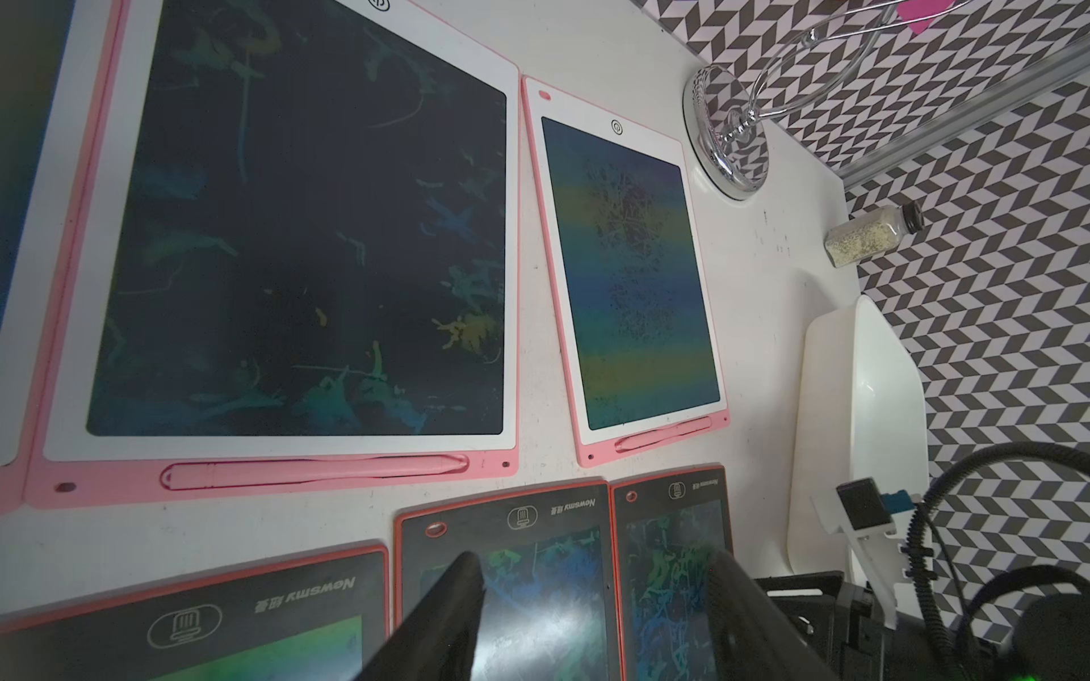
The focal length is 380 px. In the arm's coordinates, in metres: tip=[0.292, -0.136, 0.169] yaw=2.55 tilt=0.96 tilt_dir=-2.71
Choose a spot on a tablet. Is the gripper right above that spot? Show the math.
Tablet: at (671, 516)
Spot straight below the gripper: (411, 530)
Offset right in the image ≈ 0.212 m
Offset up in the image ≈ -0.001 m
Image right, in the arm's axes = (cos(yaw), sin(yaw)) = (cos(2.55), sin(2.55)) = (-0.830, 0.558)
Image up, in the arm's axes = (-sin(yaw), cos(yaw)) = (-0.558, -0.830)
Move = offset right × image right + offset up × image up = 0.212 × (-0.830, 0.558) + (-0.001) × (-0.558, -0.830) = (-0.175, 0.119) m
New position = tip + move = (0.292, -0.136) + (-0.175, 0.119) = (0.117, -0.017) m
Distance to move = √((-0.175)² + 0.119²) = 0.212 m
Lined up (within 0.02 m)? 0.212 ≥ 0.02, so no
